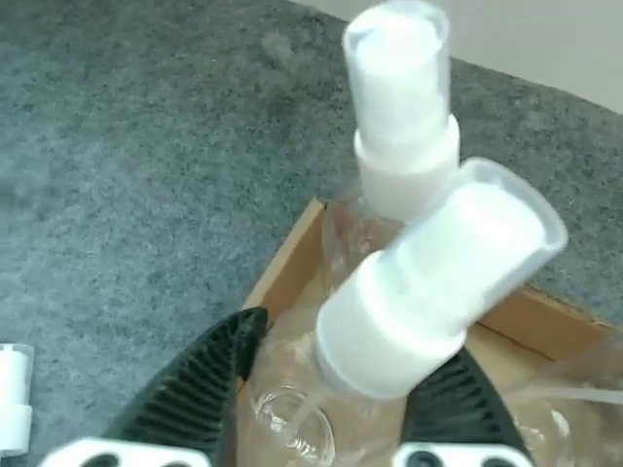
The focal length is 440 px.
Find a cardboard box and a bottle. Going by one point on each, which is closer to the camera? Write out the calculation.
Cardboard box: at (532, 330), depth ≈ 17.7 cm
Bottle: at (407, 136), depth ≈ 8.3 cm
Comparison: 8.3 < 17.7
Closer: bottle
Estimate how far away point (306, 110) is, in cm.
25.0
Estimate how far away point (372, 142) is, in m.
0.087
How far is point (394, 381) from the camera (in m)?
0.086
